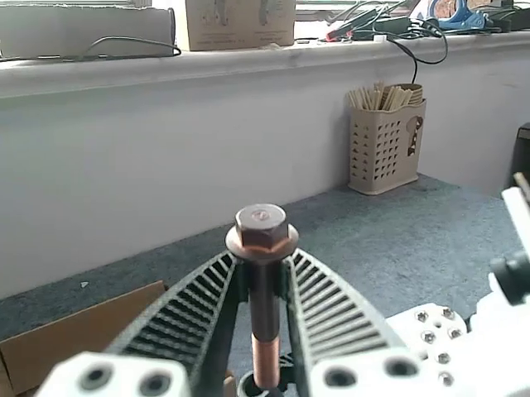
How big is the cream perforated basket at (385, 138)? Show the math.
Physical span ≈ 15.6 cm
Edge pixels: (386, 190), (388, 111)
Span in pixels = √((388 - 386)² + (190 - 111)²) = 79 px
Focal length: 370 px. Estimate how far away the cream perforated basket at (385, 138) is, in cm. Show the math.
Depth = focal length · physical span / span in pixels = 370 · 15.6 / 79 = 73.1 cm
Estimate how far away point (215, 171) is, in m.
0.572
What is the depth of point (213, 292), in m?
0.106
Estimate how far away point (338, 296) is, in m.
0.099
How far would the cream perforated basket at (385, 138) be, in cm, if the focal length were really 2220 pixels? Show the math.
Depth = focal length · physical span / span in pixels = 2220 · 15.6 / 79 = 438.4 cm
